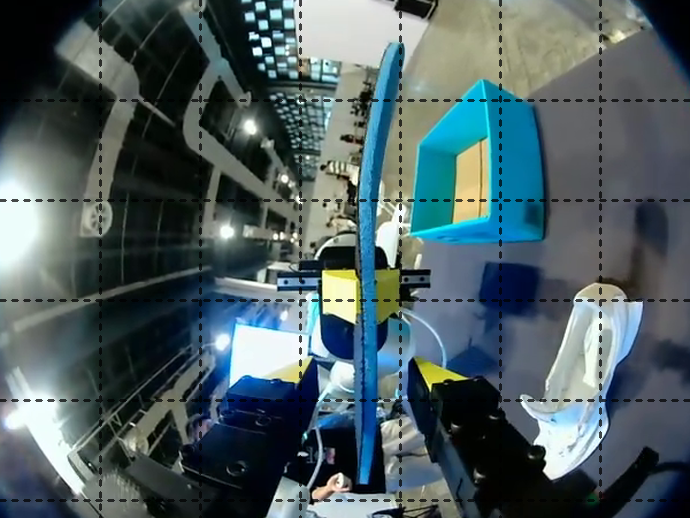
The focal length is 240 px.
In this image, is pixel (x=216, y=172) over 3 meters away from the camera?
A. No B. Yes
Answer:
B
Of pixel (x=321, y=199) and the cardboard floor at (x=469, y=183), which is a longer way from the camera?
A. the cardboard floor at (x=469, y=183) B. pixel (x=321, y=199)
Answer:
B
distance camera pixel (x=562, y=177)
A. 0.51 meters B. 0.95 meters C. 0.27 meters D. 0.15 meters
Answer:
C
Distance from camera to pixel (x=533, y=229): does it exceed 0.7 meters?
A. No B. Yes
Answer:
A
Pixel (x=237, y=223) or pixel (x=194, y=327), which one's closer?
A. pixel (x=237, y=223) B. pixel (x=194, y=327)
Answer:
B
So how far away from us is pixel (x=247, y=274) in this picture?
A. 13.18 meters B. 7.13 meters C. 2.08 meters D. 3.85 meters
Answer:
B
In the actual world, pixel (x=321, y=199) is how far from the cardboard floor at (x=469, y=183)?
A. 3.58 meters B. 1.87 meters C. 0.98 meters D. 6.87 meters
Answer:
D
